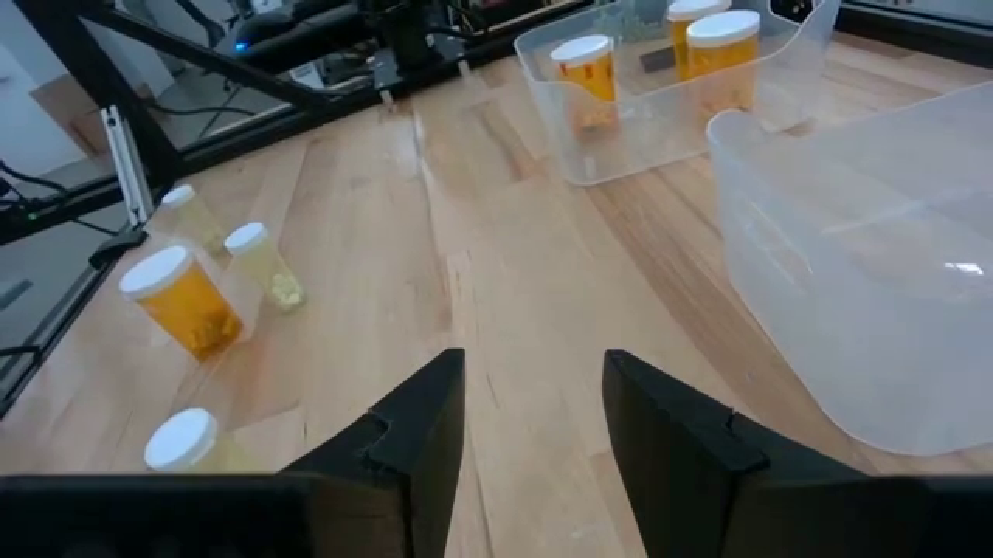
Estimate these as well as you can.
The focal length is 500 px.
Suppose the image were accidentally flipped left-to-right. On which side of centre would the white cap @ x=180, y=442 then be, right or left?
right
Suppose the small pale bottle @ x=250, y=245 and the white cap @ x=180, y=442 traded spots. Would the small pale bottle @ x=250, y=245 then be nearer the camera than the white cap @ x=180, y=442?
yes
